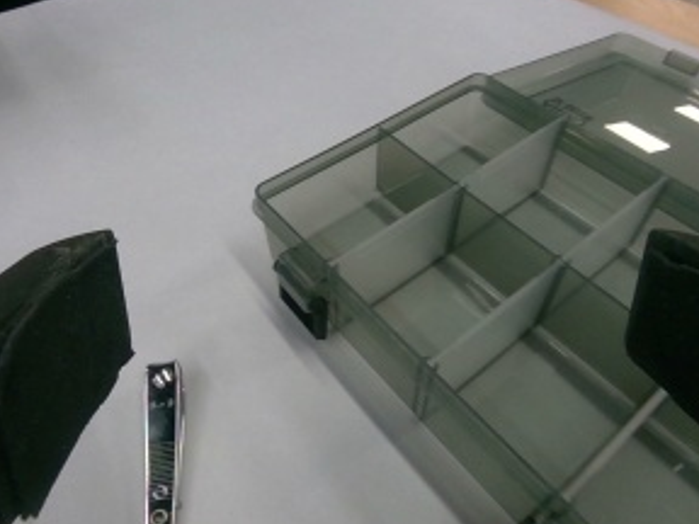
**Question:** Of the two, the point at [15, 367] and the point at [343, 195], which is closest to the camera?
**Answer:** Depth-wise, of the point at [15, 367] and the point at [343, 195], the nearer is the point at [15, 367].

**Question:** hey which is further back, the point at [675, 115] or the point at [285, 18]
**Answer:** Comparing how far the point at [675, 115] and the point at [285, 18] are from the camera, the farther is the point at [285, 18].

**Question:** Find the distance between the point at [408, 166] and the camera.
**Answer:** Looking through the camera, the point at [408, 166] is about 221 millimetres away.

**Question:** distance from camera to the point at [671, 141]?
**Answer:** The distance between the lens and the point at [671, 141] is 271 millimetres.

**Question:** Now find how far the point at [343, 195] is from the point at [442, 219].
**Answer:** The real-world distance between the point at [442, 219] and the point at [343, 195] is approximately 51 millimetres.

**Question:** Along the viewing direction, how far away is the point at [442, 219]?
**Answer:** From where the picture was taken, the point at [442, 219] is about 209 millimetres away.

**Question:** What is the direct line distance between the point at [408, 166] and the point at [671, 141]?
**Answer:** Going straight from the point at [408, 166] to the point at [671, 141] covers 150 millimetres.

